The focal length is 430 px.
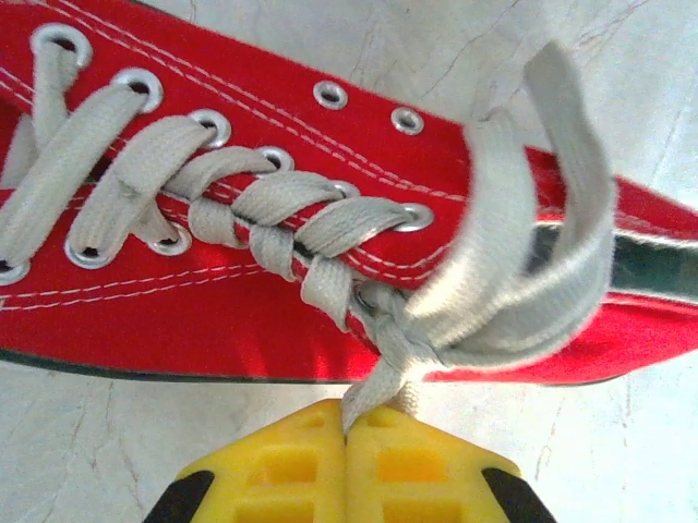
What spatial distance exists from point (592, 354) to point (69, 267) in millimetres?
125

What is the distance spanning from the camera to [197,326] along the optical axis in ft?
0.33

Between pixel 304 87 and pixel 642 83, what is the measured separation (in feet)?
0.49

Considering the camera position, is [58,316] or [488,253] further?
[58,316]

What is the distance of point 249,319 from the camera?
102 millimetres

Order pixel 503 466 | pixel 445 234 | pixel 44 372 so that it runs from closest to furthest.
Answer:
pixel 503 466 → pixel 445 234 → pixel 44 372

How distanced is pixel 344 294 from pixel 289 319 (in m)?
0.03

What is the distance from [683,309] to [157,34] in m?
0.13

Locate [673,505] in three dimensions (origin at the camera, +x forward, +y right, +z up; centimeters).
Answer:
(17.2, 13.3, -9.8)

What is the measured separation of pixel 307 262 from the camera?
0.09 m

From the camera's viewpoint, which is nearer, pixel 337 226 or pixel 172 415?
pixel 337 226

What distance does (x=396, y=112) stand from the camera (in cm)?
10.1

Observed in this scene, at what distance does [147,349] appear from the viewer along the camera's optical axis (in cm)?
10.0

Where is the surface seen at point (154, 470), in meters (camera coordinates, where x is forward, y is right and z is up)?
(0.124, -0.055, -0.061)

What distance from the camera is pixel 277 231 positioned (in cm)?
8.7

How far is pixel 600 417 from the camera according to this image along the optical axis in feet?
0.53

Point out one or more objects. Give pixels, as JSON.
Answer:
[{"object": "lace strand", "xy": [377, 380]}]

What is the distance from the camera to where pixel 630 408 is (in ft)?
0.55
